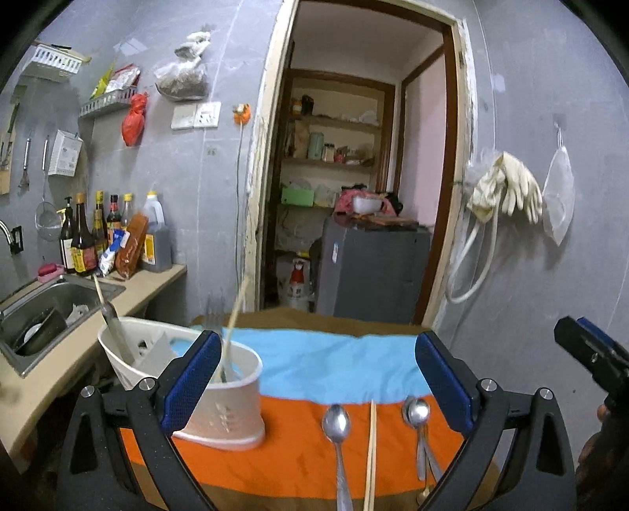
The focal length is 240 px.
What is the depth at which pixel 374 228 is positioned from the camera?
1148 mm

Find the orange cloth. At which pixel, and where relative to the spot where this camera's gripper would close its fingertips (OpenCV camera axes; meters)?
[299, 452], offset (-0.019, 0.184, 0.090)

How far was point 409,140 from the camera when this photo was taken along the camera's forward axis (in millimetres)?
1499

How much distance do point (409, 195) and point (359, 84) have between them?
1075 millimetres

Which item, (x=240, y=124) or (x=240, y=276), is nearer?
(x=240, y=124)

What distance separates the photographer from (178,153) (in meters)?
0.624

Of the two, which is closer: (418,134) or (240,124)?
(240,124)

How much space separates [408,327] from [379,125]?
1840mm

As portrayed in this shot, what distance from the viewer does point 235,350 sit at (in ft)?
0.726

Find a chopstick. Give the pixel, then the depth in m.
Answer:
(372, 440), 0.238 m

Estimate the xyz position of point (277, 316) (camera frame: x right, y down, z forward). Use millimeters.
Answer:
(-78, 103, 478)

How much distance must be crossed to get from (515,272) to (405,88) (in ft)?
5.637

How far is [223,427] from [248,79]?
2.771ft

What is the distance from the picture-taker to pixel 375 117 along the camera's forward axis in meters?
1.741

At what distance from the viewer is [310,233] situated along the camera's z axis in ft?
6.574

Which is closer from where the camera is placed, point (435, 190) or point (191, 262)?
point (191, 262)

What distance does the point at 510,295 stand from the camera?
0.586m

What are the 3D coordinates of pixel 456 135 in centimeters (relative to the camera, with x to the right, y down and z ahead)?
(53.2, -49.2, 70.3)

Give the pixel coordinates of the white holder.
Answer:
(220, 397)

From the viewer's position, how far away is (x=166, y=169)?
63.6 cm
